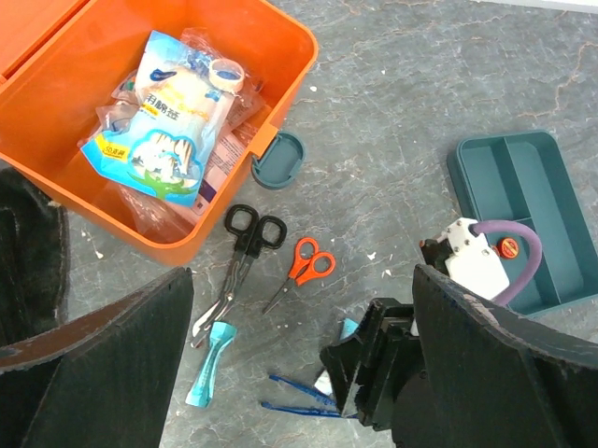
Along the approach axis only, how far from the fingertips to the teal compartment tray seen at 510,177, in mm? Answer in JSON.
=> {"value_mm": 277}
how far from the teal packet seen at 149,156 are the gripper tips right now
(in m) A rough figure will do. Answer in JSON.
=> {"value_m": 0.22}
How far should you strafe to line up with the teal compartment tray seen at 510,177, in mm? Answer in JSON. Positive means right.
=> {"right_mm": 255}
